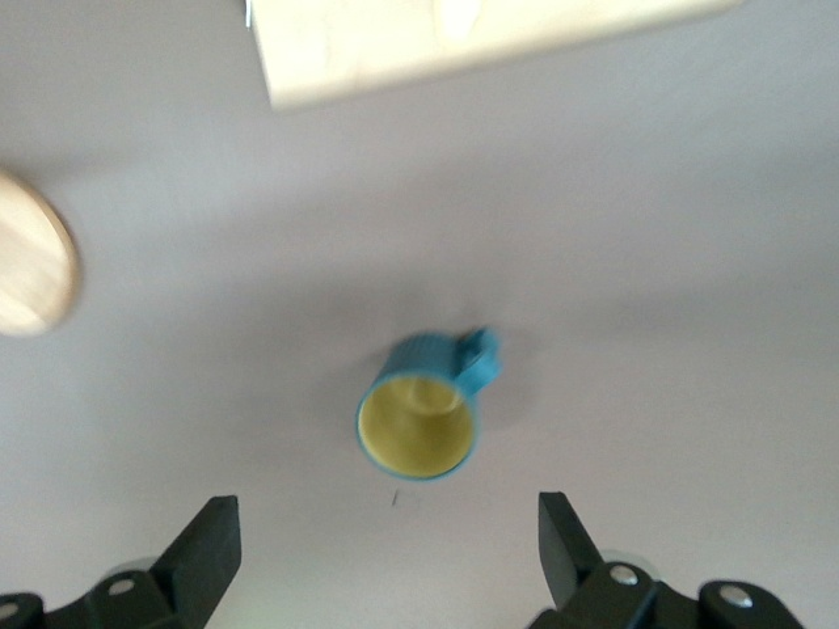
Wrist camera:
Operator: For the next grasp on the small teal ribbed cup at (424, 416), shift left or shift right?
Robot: Easy: right.
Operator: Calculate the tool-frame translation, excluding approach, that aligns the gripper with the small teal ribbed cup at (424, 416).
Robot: You'd move 1.4 centimeters to the right and 4.6 centimeters down.
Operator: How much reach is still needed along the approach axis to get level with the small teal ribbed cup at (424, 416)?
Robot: Estimated 23.4 centimeters.
